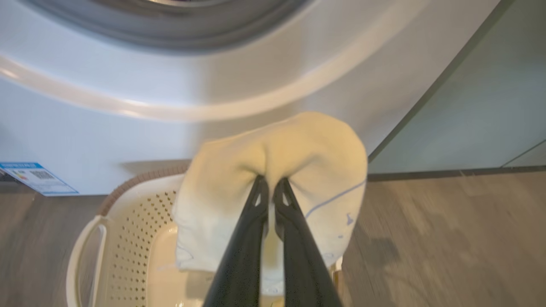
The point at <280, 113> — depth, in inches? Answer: It's about 10 in away.
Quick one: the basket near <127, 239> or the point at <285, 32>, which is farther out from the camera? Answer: The basket near <127, 239> is more distant.
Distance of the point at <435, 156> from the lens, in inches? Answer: Its depth is about 16 in.
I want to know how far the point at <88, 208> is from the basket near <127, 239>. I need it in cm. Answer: About 18 cm, straight-line.
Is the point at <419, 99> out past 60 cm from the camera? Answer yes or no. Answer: No.
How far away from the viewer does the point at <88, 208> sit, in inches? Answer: Around 16 in.
